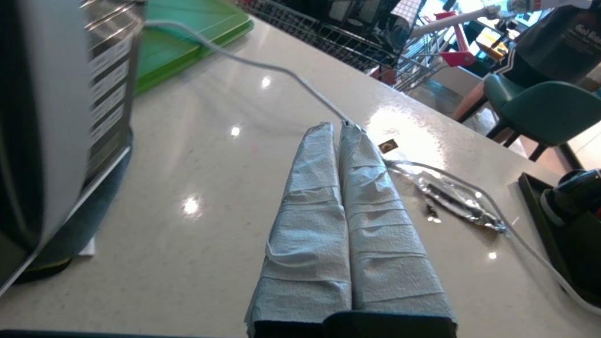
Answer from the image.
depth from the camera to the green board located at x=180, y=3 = 65.7 centimeters
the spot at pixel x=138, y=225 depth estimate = 33.7 centimeters
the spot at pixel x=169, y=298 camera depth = 30.3 centimeters
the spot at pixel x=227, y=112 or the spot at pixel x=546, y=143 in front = the spot at pixel x=227, y=112
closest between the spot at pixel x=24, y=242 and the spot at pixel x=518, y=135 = the spot at pixel x=24, y=242
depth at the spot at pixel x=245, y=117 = 52.3 centimeters
